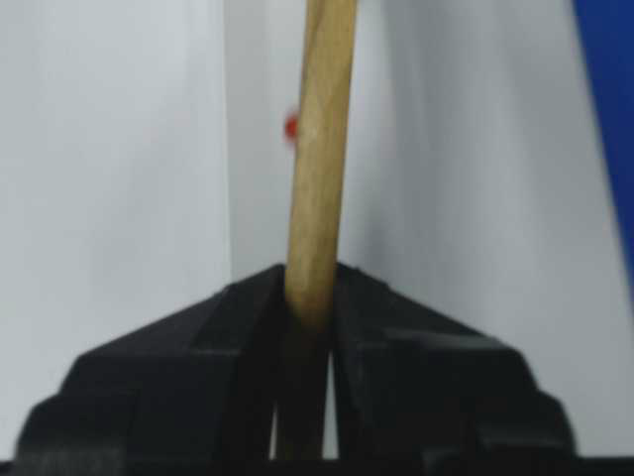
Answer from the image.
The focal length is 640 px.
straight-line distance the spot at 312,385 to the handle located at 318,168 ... 4.4 cm.
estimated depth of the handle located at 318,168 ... 13.1 cm.
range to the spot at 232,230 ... 19.9 cm.
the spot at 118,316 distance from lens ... 20.3 cm.
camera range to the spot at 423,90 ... 23.6 cm.
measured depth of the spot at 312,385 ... 13.0 cm.
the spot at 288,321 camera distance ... 13.2 cm.
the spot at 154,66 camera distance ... 22.4 cm.
